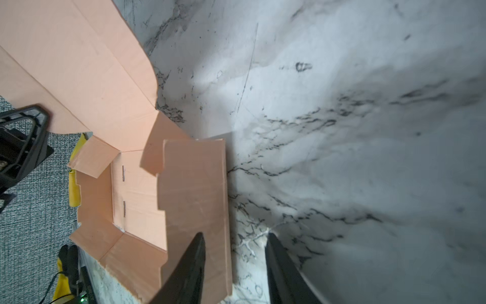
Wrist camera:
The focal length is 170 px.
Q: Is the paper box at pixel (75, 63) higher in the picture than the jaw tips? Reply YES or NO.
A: YES
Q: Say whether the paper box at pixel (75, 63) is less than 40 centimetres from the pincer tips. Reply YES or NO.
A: YES
